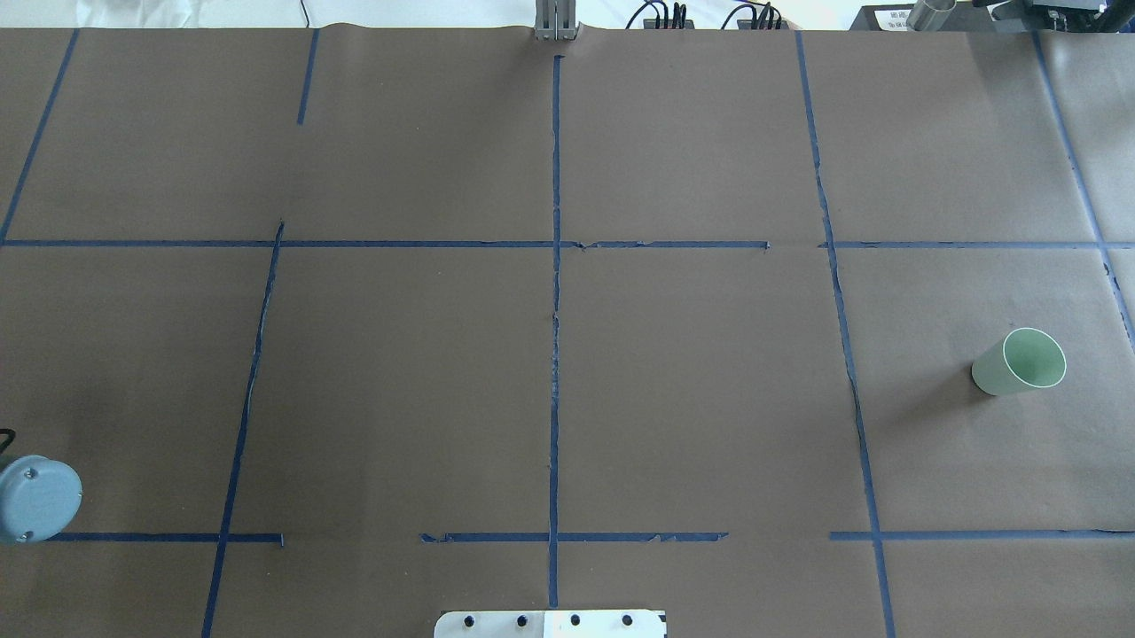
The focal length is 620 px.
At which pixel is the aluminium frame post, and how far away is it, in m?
(554, 19), 0.991 m
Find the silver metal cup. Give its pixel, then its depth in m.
(926, 15), 1.077 m
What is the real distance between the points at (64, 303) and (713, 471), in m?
0.91
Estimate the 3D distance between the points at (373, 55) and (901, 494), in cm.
101.7
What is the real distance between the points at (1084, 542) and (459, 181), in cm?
94.8
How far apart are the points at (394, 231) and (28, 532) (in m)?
0.52
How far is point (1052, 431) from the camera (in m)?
0.81
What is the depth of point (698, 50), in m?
1.03
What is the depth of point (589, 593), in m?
0.73
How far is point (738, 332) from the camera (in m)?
0.85
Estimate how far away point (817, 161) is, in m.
0.95
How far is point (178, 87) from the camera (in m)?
0.99
